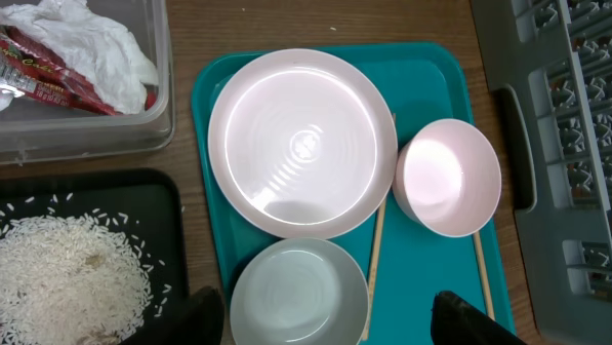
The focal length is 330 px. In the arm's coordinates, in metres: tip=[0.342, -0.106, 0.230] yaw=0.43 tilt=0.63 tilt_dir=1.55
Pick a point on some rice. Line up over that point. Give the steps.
Rice: pixel (74, 278)
Going straight down, the gripper lands at: (252, 244)
Offset right in the picture ≈ -0.142 m
Offset up in the picture ≈ -0.026 m
Picture right, in the arm's axes = (cos(yaw), sin(yaw)) = (cos(0.43), sin(0.43)) = (0.909, 0.417)
Picture up, in the arm's axes = (-sin(yaw), cos(yaw)) = (-0.417, 0.909)
Move = offset right × picture right + offset up × picture up = -0.142 × (0.909, 0.417) + (-0.026) × (-0.417, 0.909) = (-0.118, -0.083) m
Goal = tip + move = (0.342, -0.106) + (-0.118, -0.083) = (0.224, -0.189) m
Distance to move = √((-0.118)² + (-0.083)²) = 0.144 m
Lined up to begin with (within 0.02 m)? 0.144 ≥ 0.02, so no
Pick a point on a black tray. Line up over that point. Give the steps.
Black tray: pixel (135, 193)
Going straight down, the gripper lands at: (252, 244)
Offset right in the picture ≈ -0.103 m
Offset up in the picture ≈ 0.045 m
Picture right, in the arm's axes = (cos(yaw), sin(yaw)) = (cos(0.43), sin(0.43)) = (0.909, 0.417)
Picture up, in the arm's axes = (-sin(yaw), cos(yaw)) = (-0.417, 0.909)
Move = offset right × picture right + offset up × picture up = -0.103 × (0.909, 0.417) + 0.045 × (-0.417, 0.909) = (-0.112, -0.002) m
Goal = tip + move = (0.342, -0.106) + (-0.112, -0.002) = (0.230, -0.108) m
Distance to move = √((-0.112)² + (-0.002)²) = 0.112 m
Lined up to begin with (within 0.02 m)? 0.112 ≥ 0.02, so no
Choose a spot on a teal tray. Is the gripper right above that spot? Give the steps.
Teal tray: pixel (426, 265)
Going straight down, the gripper lands at: (252, 244)
Offset right in the picture ≈ 0.191 m
Offset up in the picture ≈ -0.026 m
Picture right, in the arm's axes = (cos(yaw), sin(yaw)) = (cos(0.43), sin(0.43)) = (0.909, 0.417)
Picture up, in the arm's axes = (-sin(yaw), cos(yaw)) = (-0.417, 0.909)
Move = offset right × picture right + offset up × picture up = 0.191 × (0.909, 0.417) + (-0.026) × (-0.417, 0.909) = (0.184, 0.056) m
Goal = tip + move = (0.342, -0.106) + (0.184, 0.056) = (0.526, -0.050) m
Distance to move = √(0.184² + 0.056²) = 0.192 m
Lined up (within 0.02 m)? 0.192 ≥ 0.02, so no
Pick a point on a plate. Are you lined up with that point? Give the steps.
Plate: pixel (301, 135)
Going straight down, the gripper lands at: (252, 244)
Offset right in the picture ≈ 0.046 m
Offset up in the picture ≈ 0.109 m
Picture right, in the arm's axes = (cos(yaw), sin(yaw)) = (cos(0.43), sin(0.43)) = (0.909, 0.417)
Picture up, in the arm's axes = (-sin(yaw), cos(yaw)) = (-0.417, 0.909)
Move = offset right × picture right + offset up × picture up = 0.046 × (0.909, 0.417) + 0.109 × (-0.417, 0.909) = (-0.004, 0.118) m
Goal = tip + move = (0.342, -0.106) + (-0.004, 0.118) = (0.338, 0.012) m
Distance to move = √((-0.004)² + 0.118²) = 0.118 m
Lined up (within 0.02 m)? 0.118 ≥ 0.02, so no
